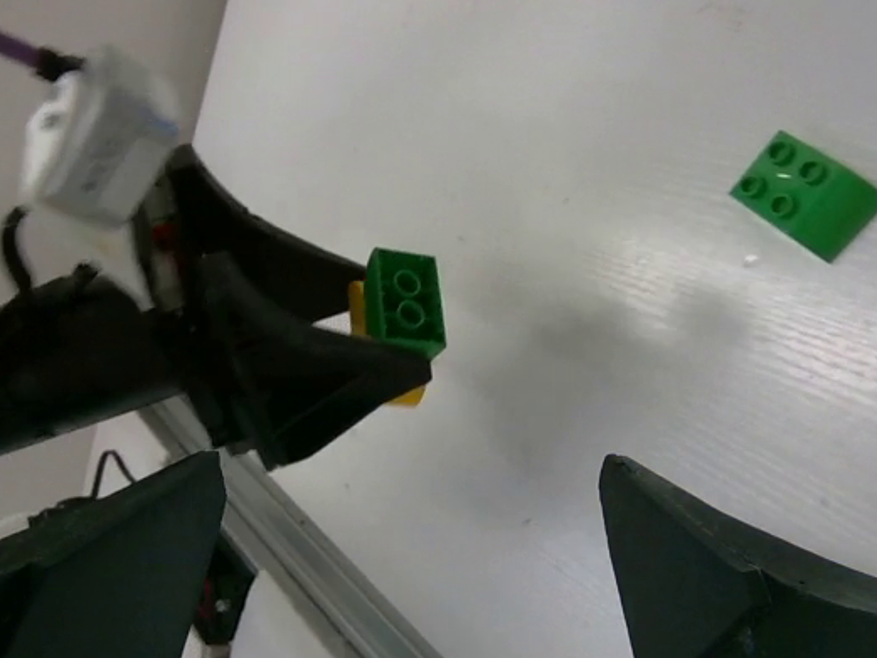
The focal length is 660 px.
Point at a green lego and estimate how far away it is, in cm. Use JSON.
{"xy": [797, 187], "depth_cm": 26.3}
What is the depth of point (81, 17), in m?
0.653
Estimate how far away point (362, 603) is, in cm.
46.4
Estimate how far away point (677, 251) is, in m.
0.316
